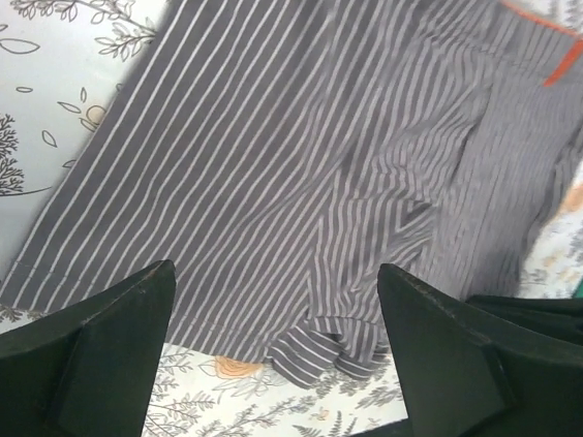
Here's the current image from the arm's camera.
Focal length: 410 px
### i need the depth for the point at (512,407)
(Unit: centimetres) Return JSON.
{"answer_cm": 6.5}

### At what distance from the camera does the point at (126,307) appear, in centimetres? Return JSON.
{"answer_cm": 10.1}

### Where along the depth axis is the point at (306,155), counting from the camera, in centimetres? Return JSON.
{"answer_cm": 20.7}

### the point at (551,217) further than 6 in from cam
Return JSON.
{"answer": true}

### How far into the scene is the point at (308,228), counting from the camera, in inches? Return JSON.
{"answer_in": 9.0}

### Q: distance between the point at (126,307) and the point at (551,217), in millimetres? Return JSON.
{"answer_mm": 371}

